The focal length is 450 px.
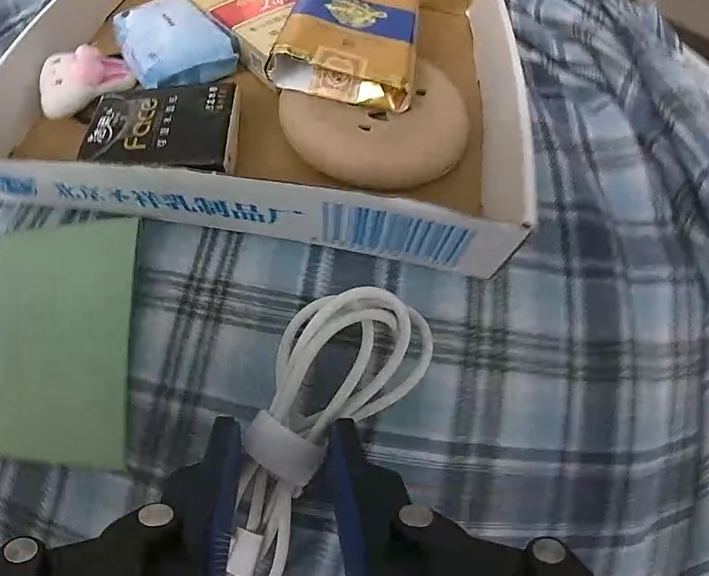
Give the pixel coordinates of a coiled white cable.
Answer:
(345, 354)

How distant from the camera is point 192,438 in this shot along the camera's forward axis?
0.451 ft

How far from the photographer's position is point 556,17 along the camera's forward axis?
0.22 meters

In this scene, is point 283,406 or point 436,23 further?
point 436,23

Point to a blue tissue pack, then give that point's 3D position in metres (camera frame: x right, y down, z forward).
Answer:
(174,41), at (-0.079, -0.118, 0.175)

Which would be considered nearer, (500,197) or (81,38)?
(500,197)

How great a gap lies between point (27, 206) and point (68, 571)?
0.18m

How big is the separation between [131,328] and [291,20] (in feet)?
0.46

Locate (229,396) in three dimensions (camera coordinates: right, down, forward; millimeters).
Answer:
(-42, 37, 144)

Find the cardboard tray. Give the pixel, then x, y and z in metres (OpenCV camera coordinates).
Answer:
[251,209], at (-0.034, -0.027, 0.146)

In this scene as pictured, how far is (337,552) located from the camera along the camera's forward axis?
127 millimetres

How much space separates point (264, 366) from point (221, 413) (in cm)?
2.2

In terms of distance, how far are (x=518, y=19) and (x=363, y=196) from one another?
0.638 feet

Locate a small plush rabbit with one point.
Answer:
(79,81)

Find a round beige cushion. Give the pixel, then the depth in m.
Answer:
[378,136], 0.170 m

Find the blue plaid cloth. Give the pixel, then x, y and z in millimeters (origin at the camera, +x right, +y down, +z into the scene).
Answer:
(535, 384), at (68, 34, 154)

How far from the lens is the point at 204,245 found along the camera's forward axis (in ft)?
0.54

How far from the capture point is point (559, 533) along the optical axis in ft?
0.43

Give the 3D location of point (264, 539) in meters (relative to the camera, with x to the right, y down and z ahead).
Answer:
(-0.025, 0.076, 0.118)

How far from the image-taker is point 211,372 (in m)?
0.15

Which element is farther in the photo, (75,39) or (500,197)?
(75,39)

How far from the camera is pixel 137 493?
128 mm

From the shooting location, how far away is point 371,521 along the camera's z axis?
0.255ft
